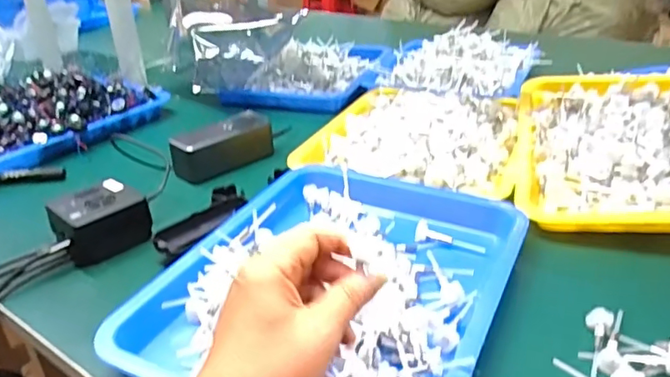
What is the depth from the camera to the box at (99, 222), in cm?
56.2
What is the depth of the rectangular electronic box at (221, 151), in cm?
71.4
